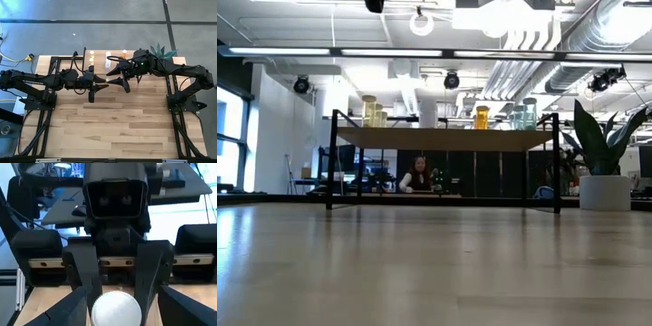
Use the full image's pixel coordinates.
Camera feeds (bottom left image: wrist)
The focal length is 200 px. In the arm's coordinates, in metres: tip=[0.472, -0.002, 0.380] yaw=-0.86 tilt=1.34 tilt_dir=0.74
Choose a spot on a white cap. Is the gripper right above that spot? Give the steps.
White cap: pixel (115, 315)
Going straight down, the gripper lands at: (126, 299)
Error right in the picture ≈ -0.007 m
Error up in the picture ≈ -0.008 m
Picture right, in the arm's axes = (cos(yaw), sin(yaw)) = (cos(-0.86), sin(-0.86)) = (0.652, -0.758)
Picture up, in the arm's axes = (-sin(yaw), cos(yaw)) = (0.758, 0.652)
Move = error right * picture right + error up * picture up = -0.007 * (0.652, -0.758) + (-0.008) * (0.758, 0.652) = (-0.011, 0.000) m
New position = tip + move = (0.472, -0.002) + (-0.011, 0.000) = (0.461, -0.002) m
Length of the move = sqrt((-0.011)^2 + 0.000^2) = 0.011 m
Lined up (within 0.02 m)? 0.011 < 0.02, so yes
